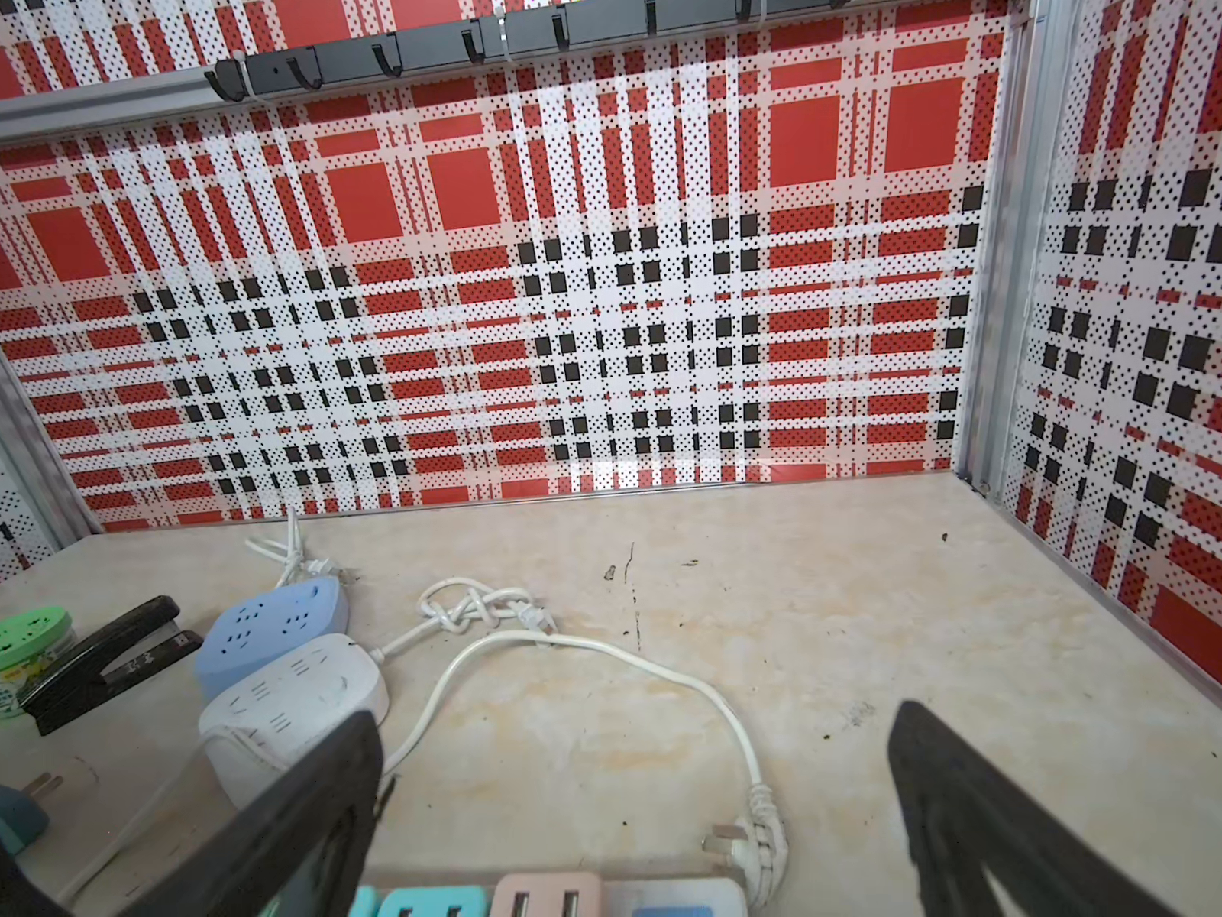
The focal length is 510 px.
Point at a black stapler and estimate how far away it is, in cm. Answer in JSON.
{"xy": [77, 685], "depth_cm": 39.4}
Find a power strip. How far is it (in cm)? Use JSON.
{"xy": [265, 720], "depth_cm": 33.2}
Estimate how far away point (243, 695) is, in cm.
35.6
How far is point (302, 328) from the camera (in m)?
0.63
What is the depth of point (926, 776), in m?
0.08
